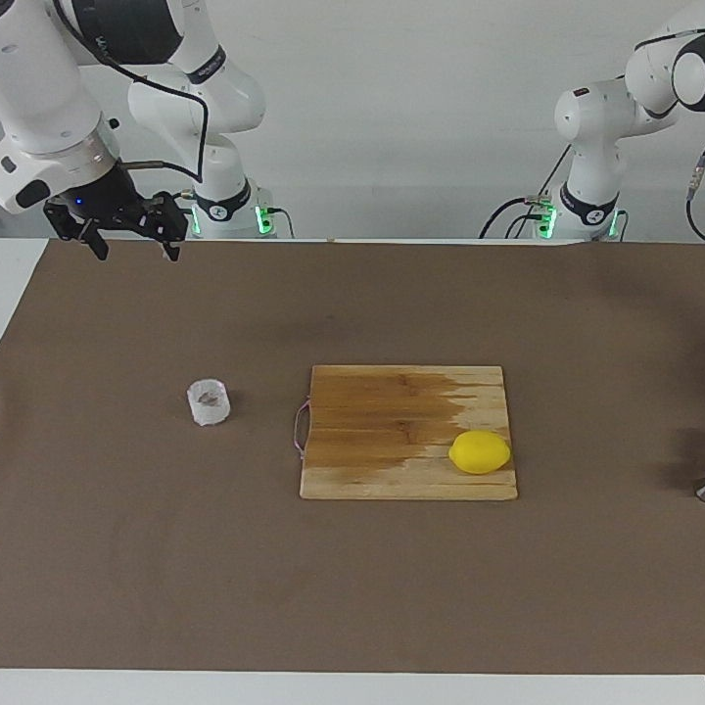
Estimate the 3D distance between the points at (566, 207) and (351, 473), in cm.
79.4
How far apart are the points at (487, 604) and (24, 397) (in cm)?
81.8
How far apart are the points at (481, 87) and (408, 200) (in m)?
0.43
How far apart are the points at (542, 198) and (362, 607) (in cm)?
102.3
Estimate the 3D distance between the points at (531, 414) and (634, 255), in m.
0.45
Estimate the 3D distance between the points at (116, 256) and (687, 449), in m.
1.12
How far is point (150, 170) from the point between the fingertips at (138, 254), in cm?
17.4
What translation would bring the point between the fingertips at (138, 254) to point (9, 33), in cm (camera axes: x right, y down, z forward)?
2.7, -12.2, -29.9
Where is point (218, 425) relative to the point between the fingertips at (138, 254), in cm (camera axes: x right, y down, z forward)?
3.8, 24.5, 22.0
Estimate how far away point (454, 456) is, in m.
0.92
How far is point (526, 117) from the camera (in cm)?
173.3
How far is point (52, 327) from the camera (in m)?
1.10
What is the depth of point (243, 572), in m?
0.85
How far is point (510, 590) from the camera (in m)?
0.84
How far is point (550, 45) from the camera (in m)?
1.56
